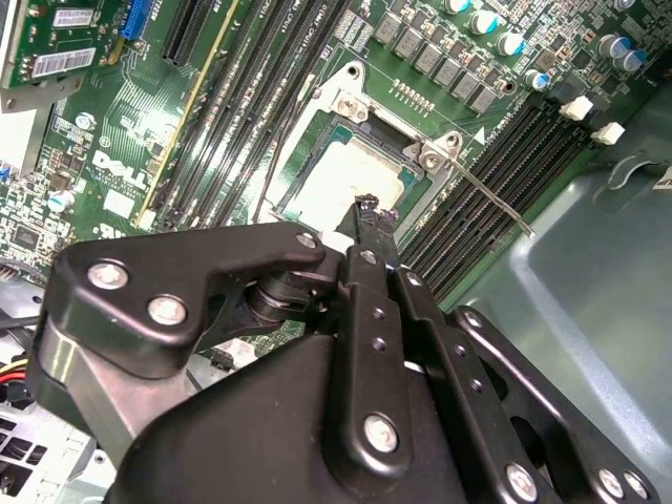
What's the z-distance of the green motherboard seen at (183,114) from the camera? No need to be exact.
16 cm.
